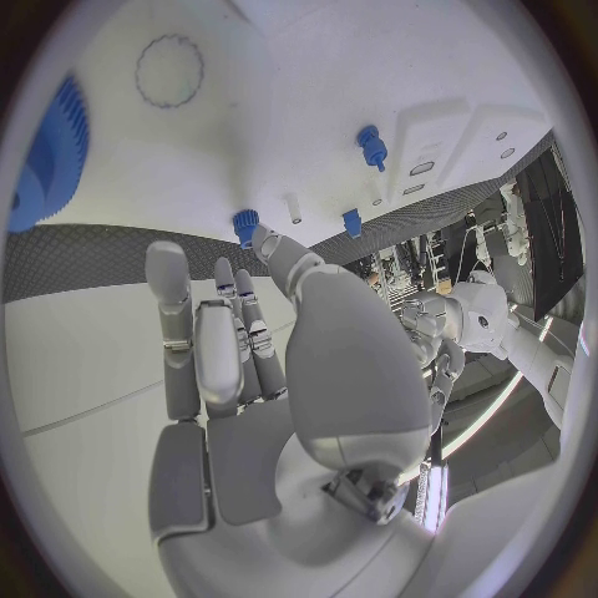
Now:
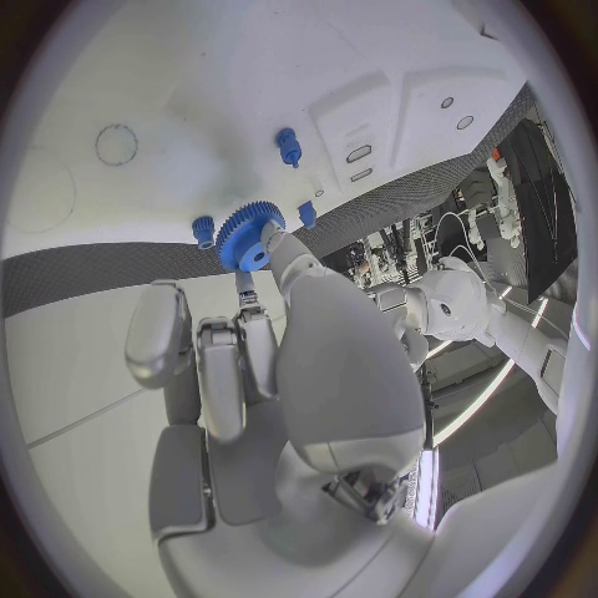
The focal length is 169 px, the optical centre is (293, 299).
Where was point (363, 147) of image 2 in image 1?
[428, 163]
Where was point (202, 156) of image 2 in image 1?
[279, 130]
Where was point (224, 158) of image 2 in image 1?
[302, 142]
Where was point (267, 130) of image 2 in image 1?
[354, 122]
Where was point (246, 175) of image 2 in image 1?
[314, 168]
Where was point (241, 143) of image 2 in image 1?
[327, 128]
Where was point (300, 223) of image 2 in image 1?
[342, 230]
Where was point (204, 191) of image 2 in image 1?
[263, 178]
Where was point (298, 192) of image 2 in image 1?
[352, 198]
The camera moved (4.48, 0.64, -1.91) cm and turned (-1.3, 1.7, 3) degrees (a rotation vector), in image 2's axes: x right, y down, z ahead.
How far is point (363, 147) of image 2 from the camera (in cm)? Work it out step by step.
In image 1: (428, 163)
Lens distortion: too large to triangulate
Depth ≈ 11.9 cm
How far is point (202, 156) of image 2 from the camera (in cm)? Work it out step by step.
In image 1: (279, 130)
Lens distortion: too large to triangulate
Depth ≈ 8.2 cm
